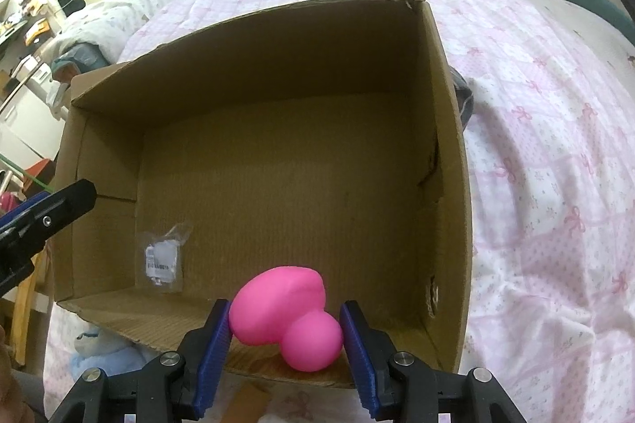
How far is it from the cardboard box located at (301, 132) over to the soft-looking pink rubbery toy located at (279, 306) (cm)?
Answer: 15.5cm
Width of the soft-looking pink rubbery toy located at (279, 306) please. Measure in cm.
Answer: 3.6cm
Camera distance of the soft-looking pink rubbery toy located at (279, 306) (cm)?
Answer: 9.9cm
